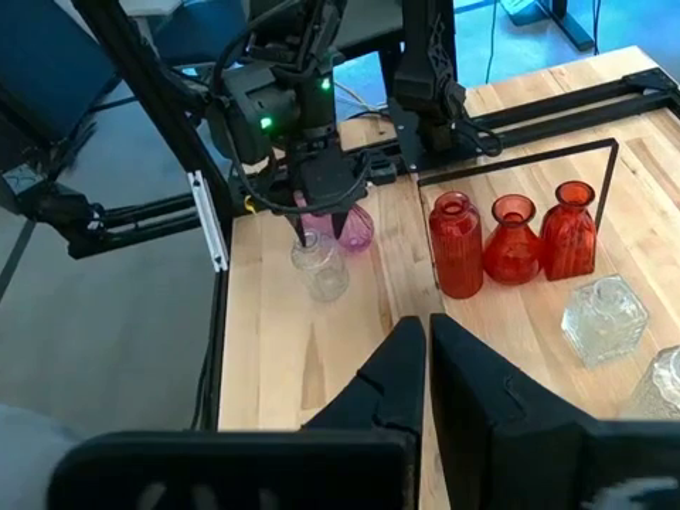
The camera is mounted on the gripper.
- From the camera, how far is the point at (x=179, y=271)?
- The camera is 1.96m from the point at (x=179, y=271).
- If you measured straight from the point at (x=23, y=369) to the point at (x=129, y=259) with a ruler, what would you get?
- The distance is about 0.56m.
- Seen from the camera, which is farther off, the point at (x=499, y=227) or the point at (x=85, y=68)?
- It's the point at (x=85, y=68).
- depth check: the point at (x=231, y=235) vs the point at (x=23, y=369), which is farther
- The farther one is the point at (x=23, y=369).
